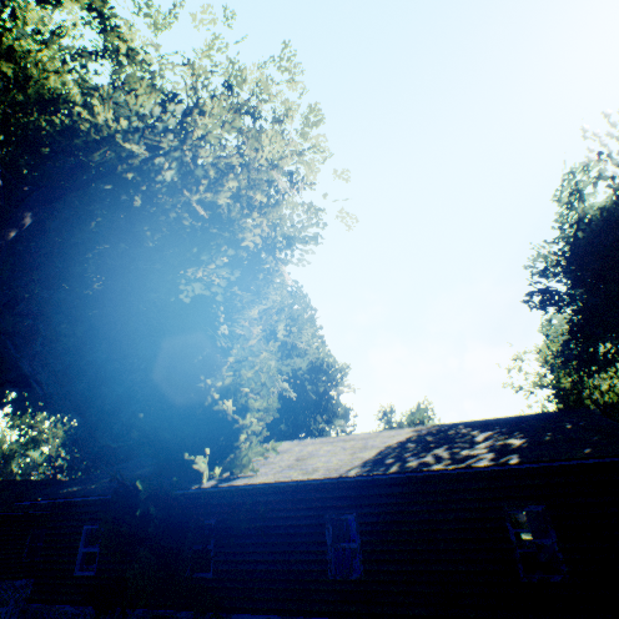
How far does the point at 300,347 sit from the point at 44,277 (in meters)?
18.6

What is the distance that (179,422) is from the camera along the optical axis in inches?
598

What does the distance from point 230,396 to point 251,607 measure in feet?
22.4

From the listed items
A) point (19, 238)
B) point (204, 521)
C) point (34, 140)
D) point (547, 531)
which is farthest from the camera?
point (547, 531)

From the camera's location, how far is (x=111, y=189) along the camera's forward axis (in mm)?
10363

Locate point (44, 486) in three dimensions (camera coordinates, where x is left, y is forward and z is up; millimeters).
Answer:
(18713, 28089, -12343)

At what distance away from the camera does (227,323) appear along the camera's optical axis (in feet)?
51.0

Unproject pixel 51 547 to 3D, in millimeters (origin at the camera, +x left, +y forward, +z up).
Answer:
(10206, 15902, -9330)

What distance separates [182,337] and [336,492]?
26.0 feet

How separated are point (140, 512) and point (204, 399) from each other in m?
4.05

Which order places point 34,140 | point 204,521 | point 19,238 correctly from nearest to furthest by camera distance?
point 204,521, point 19,238, point 34,140

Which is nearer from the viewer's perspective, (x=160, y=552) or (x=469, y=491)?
(x=469, y=491)

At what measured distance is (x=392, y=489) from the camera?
12.2 metres

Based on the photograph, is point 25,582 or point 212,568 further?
point 25,582

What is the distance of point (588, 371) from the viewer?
33.2 m

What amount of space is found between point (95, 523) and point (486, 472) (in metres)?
14.3

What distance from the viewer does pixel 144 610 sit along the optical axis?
1341 cm

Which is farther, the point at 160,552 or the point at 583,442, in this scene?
the point at 160,552

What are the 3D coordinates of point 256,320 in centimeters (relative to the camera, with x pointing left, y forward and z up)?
(258, 1892, -47)

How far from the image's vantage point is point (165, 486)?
519 inches

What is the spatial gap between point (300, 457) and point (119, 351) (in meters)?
7.77

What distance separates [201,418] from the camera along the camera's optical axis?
16080 mm

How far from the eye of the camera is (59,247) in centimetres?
1301
